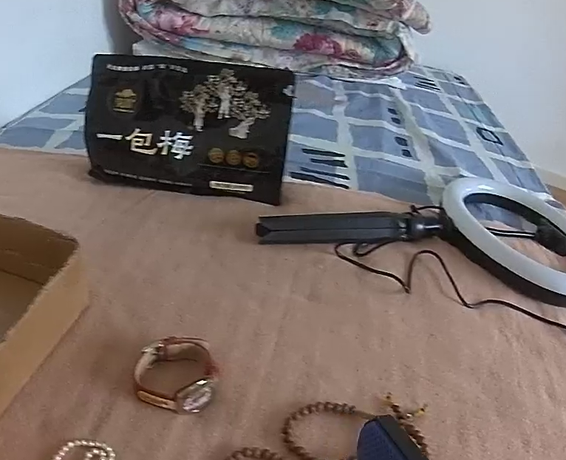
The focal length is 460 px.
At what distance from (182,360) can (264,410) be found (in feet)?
0.24

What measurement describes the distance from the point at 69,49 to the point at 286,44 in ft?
1.67

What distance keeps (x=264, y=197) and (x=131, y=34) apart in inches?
36.78

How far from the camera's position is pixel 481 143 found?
892 millimetres

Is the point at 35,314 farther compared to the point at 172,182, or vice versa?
the point at 172,182

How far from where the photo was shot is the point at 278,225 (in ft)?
1.50

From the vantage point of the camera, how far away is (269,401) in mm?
308

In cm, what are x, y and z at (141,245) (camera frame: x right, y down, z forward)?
(-13.9, 1.5, 43.5)

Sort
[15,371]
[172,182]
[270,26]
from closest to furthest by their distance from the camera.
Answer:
[15,371]
[172,182]
[270,26]

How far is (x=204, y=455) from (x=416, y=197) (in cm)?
46.7

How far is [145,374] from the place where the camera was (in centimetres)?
30.8

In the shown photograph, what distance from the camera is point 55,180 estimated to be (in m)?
0.52

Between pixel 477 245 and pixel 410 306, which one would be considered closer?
pixel 410 306

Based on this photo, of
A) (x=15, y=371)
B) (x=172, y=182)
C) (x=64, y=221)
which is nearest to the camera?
(x=15, y=371)

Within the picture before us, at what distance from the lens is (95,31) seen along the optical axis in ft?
3.24

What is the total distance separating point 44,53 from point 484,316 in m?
0.90

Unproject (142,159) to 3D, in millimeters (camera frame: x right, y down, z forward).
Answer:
(-157, -83, 501)

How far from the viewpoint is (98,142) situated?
1.614ft

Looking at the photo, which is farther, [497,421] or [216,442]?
[497,421]

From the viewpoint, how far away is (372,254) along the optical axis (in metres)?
0.47

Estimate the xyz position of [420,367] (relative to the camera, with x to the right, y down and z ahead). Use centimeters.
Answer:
(11.9, 10.9, 35.5)

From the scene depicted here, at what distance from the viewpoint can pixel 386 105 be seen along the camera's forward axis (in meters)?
0.96

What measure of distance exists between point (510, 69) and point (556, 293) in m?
1.28
